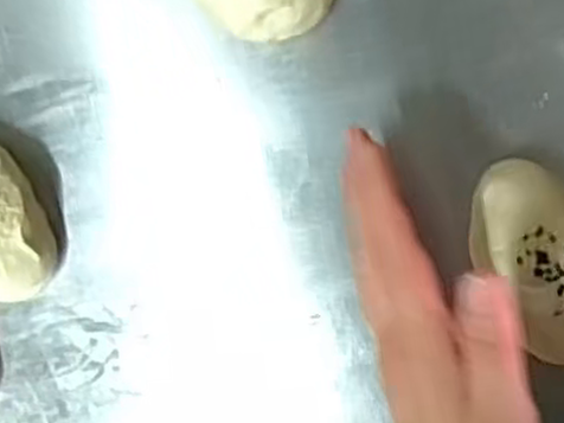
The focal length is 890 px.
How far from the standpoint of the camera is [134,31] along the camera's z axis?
1.567ft

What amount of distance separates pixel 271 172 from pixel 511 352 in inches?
8.88

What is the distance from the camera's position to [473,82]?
410mm

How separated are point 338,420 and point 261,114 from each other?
0.591ft

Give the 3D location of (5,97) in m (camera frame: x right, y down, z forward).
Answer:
(-0.135, -0.055, 0.464)

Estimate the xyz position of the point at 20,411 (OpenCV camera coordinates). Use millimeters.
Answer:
(-132, 102, 467)

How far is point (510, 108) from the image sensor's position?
0.41 meters

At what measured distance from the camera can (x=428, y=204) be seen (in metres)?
0.42

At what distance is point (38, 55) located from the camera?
46.8 centimetres

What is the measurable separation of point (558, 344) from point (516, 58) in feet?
0.44

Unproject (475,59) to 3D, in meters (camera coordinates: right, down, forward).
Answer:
(0.090, -0.070, 0.410)

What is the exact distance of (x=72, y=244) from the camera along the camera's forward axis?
457 mm

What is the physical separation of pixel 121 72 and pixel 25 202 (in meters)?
0.08

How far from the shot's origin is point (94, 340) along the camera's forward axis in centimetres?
45.6

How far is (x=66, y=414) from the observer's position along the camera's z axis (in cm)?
46.1

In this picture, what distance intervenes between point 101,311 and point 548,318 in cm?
22.2

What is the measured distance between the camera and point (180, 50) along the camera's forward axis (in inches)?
19.22

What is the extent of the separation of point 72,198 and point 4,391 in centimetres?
10.5
